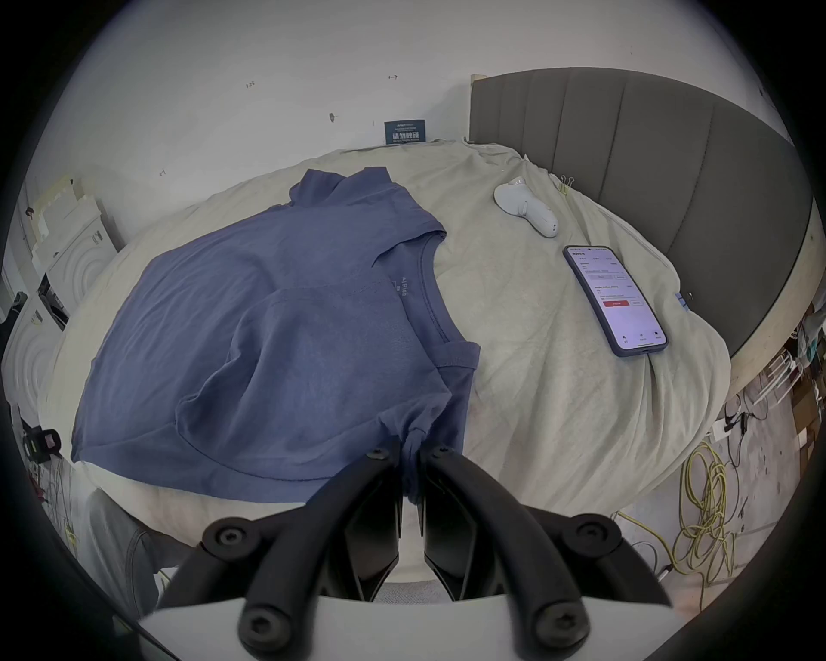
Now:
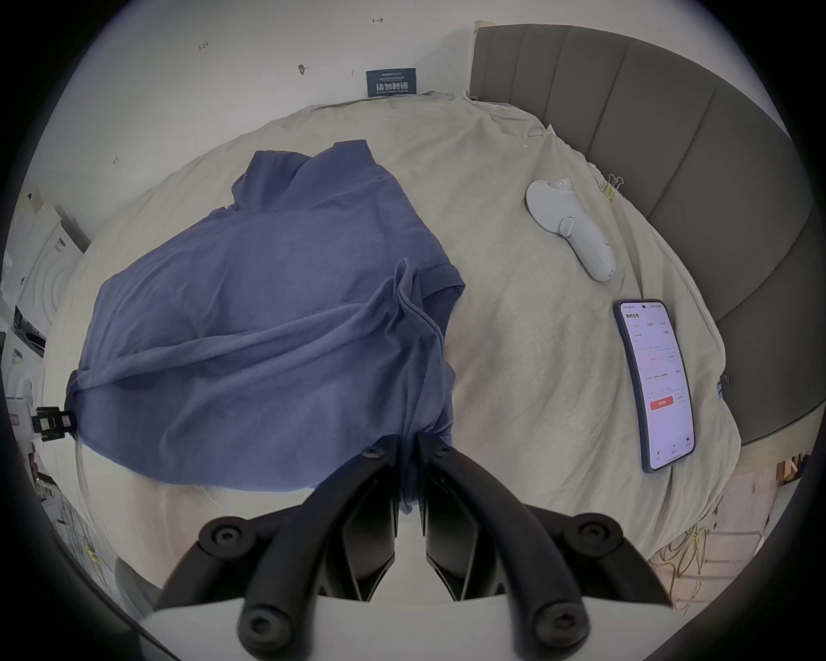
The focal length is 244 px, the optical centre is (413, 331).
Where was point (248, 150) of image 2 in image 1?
[290, 177]
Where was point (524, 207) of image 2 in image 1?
[492, 201]
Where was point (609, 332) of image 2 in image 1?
[558, 262]
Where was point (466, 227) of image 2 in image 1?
[451, 210]
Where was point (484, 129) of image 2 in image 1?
[472, 161]
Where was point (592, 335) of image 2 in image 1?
[541, 262]
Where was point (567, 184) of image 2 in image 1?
[520, 181]
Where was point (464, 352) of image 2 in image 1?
[445, 264]
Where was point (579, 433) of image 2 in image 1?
[536, 310]
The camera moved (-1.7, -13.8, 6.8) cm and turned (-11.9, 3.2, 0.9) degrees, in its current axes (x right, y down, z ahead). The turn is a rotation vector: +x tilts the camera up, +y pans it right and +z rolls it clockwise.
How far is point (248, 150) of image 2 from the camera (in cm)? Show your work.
Match in image 1: (290, 177)
Lens distortion: too large to triangulate
Depth by eye ≈ 38.5 cm
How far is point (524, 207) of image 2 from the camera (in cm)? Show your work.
Match in image 1: (492, 201)
Lens distortion: too large to triangulate
Depth by eye ≈ 22.8 cm
